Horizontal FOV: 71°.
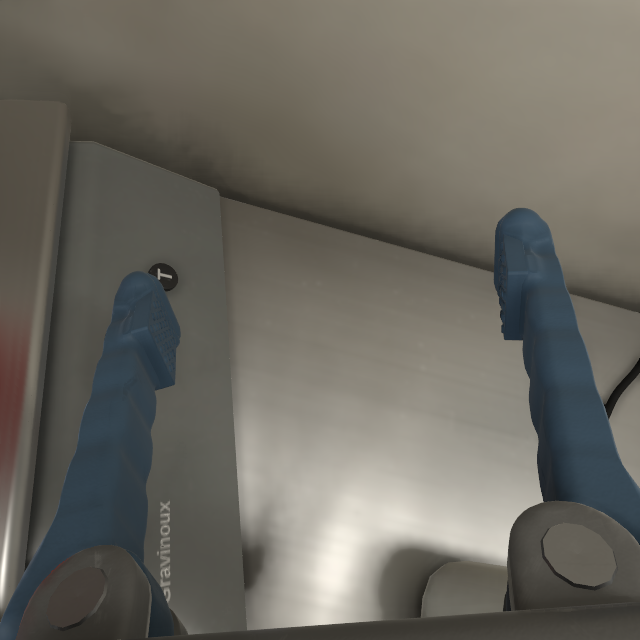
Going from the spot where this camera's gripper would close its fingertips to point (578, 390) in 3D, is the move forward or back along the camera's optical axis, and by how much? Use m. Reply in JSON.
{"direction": "back", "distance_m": 0.083}

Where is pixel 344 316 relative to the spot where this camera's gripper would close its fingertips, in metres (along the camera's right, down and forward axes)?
(0.017, 0.014, 0.180)

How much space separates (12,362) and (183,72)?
0.21m

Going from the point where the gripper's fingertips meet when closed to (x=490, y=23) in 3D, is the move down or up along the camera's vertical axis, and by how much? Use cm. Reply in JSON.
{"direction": "up", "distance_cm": 13.7}

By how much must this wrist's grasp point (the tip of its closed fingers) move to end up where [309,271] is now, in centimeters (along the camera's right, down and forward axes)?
(-1.1, -2.3, 19.2)

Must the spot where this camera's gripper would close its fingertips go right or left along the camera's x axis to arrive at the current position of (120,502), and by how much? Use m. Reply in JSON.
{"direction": "left", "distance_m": 0.045}

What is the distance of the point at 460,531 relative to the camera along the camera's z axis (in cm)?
30.4

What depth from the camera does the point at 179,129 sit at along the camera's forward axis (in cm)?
34.2

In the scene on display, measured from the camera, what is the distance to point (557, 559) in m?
0.06

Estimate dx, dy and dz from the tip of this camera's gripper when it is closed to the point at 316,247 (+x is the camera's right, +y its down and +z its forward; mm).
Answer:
(-6, -44, 203)

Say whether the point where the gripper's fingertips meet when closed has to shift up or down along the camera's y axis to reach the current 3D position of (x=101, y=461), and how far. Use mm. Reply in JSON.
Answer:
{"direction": "down", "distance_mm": 48}

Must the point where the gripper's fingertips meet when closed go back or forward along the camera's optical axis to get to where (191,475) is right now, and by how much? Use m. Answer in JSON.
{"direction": "forward", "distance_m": 0.064}

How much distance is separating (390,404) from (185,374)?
0.498 feet

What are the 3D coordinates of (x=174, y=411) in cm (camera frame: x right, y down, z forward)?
(-8.0, 5.0, 24.7)

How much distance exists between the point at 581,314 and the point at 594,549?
38.7cm

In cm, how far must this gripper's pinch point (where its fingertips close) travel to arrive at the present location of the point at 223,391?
12.9

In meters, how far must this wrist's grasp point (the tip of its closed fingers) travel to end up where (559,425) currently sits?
0.11

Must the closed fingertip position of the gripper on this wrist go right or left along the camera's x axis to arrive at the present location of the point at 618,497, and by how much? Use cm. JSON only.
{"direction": "right", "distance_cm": 4.5}

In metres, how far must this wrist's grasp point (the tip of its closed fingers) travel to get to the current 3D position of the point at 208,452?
0.13

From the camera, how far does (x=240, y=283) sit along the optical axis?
0.35 metres
